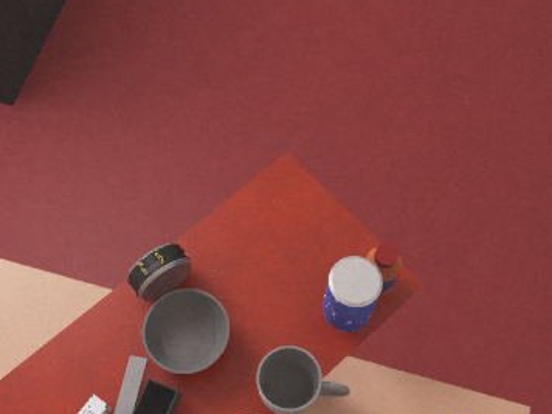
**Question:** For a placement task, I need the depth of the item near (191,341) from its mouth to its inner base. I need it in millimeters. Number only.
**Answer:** 35

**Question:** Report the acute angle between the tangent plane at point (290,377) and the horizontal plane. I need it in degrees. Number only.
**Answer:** 0

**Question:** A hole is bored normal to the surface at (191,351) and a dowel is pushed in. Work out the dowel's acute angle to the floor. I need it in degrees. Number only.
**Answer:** 90

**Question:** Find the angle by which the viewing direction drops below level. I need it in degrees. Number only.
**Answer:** 65

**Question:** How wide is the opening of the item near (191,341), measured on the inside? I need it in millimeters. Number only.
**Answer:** 106

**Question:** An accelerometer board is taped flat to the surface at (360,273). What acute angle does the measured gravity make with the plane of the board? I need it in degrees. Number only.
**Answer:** 90

